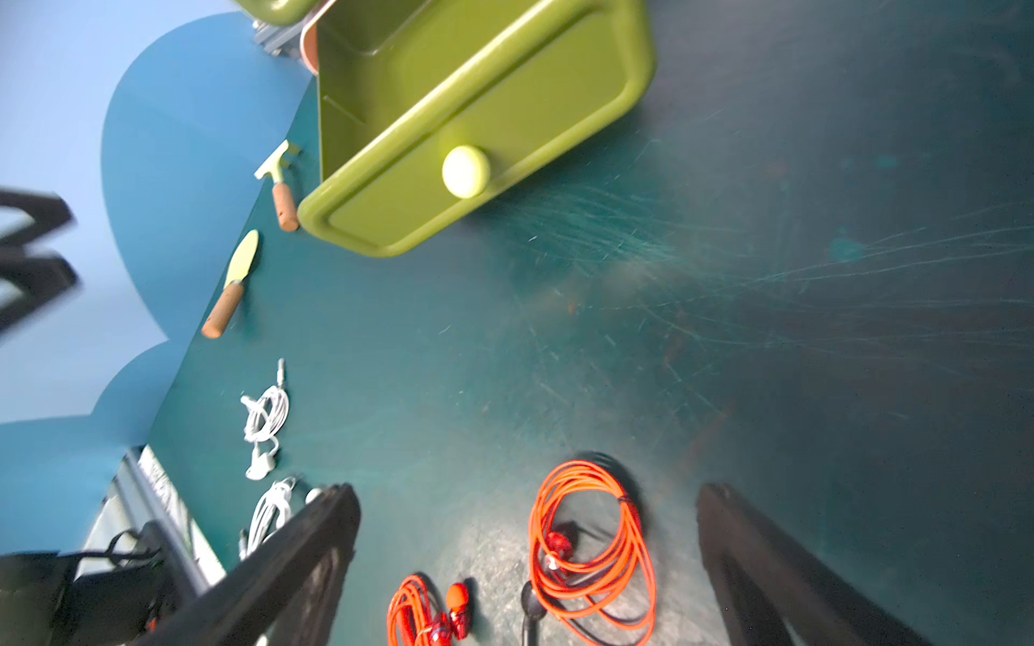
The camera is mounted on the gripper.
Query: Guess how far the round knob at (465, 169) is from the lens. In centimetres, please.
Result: 18 cm
